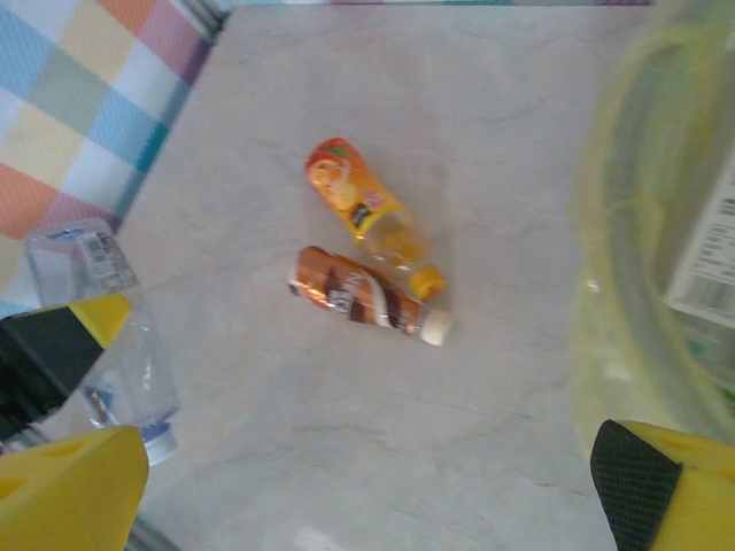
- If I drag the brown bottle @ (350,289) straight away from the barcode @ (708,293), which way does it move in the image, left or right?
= left
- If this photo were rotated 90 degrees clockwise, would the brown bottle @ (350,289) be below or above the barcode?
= above
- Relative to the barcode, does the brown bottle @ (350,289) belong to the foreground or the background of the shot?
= the background
